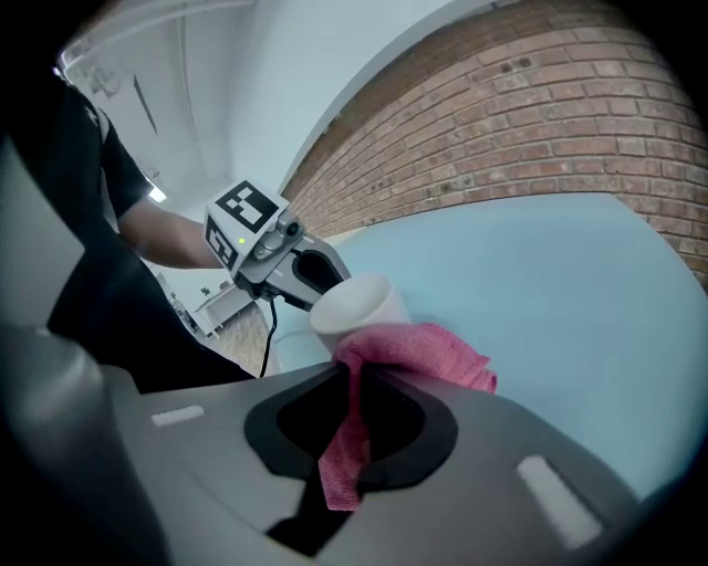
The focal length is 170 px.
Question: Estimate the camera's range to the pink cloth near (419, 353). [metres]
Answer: 0.095 m

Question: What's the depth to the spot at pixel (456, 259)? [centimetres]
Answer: 28.6 cm

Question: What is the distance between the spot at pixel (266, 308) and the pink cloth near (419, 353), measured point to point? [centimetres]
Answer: 58.0 cm

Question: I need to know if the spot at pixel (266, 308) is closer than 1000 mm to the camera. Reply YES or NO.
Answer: YES

